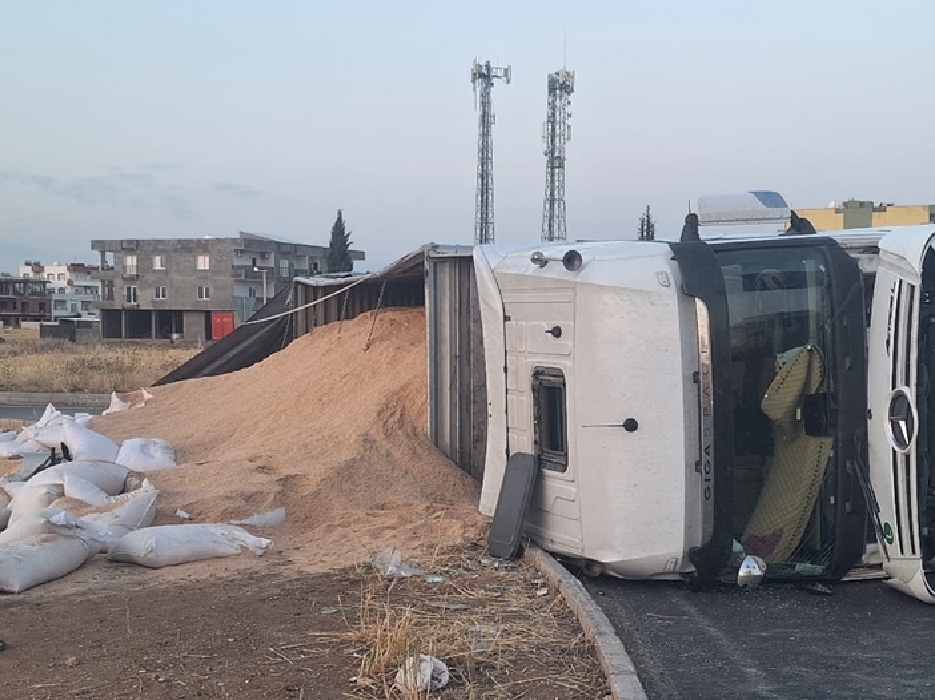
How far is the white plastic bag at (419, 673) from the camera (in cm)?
562.1
